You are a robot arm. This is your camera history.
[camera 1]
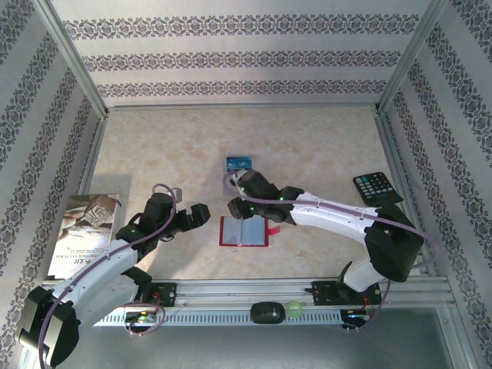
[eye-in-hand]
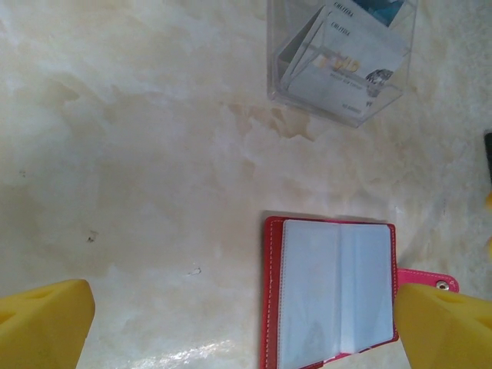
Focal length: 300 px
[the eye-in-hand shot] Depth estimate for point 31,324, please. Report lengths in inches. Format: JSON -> {"value_in": 2.7}
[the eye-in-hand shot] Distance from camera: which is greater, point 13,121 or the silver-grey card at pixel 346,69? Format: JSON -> {"value": "silver-grey card at pixel 346,69"}
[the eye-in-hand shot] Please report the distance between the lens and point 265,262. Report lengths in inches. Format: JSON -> {"value_in": 7.5}
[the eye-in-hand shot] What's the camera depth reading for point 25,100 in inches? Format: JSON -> {"value_in": 5.0}
